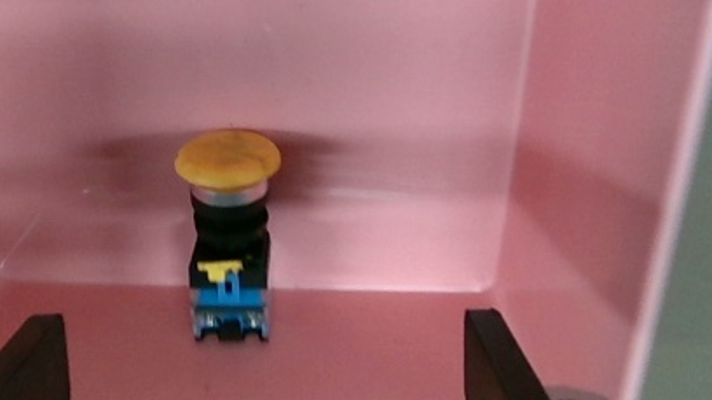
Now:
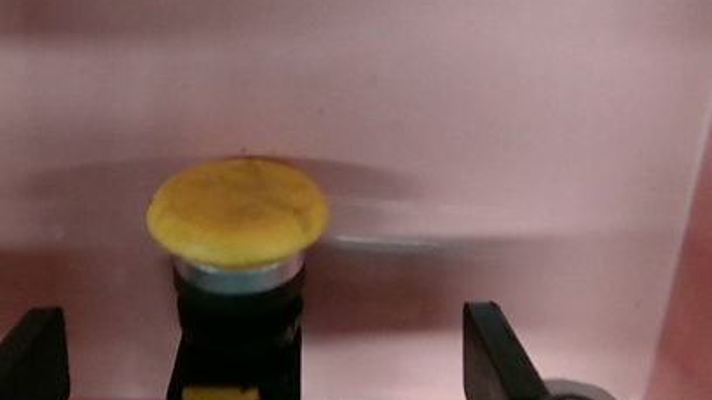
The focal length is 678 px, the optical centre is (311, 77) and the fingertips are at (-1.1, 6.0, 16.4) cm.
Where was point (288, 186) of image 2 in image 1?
[256, 146]
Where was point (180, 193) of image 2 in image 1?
[193, 151]
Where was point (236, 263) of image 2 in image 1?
[226, 187]
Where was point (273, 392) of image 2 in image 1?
[250, 264]
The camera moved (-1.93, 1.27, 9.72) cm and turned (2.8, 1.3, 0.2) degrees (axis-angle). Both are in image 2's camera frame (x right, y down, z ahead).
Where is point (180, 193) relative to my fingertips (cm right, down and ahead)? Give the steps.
Same point in image 1: (193, 151)
Lens distortion: small, but there's too little parallax to triangulate reliably
Depth ~ 14.6 cm
Right of the camera = (x - centre x) * depth / focal length = (180 - 311) * 14.6 / 678 = -2.8 cm
Down from the camera = (y - centre y) * depth / focal length = (193 - 77) * 14.6 / 678 = 2.5 cm
From the fingertips = (right, down, depth) - fingertips = (-2.8, 2.5, 14.6) - (-1.1, 6.0, 16.4) = (-1.7, -3.5, -1.8) cm
Between the fingers? no
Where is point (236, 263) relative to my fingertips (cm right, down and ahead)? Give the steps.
Same point in image 1: (226, 187)
Lens distortion: small
Without the rotation = (226, 187) rotated by (-2.8, -1.3, -0.2) degrees = (210, 222)
Disparity in y = 222 - 263 = -41 px
Pixels from centre = 222 - 77 = 145 px
Depth = (focal length * move down - pixels from centre * move ahead) / disparity = (678 * 1.27 - 145 * 9.72) / (-41) = (861.06 - 1409.4) / (-41) = -548.34 / (-41) = 13.4 cm
Right of the camera = (x - centre x) * depth / focal length = (236 - 311) * 13.4 / 678 = -1.5 cm
Down from the camera = (y - centre y) * depth / focal length = (263 - 77) * 13.4 / 678 = 3.7 cm
From the fingertips = (right, down, depth) - fingertips = (-1.5, 3.7, 13.4) - (-1.1, 6.0, 16.4) = (-0.4, -2.3, -3.0) cm
Between the fingers? no
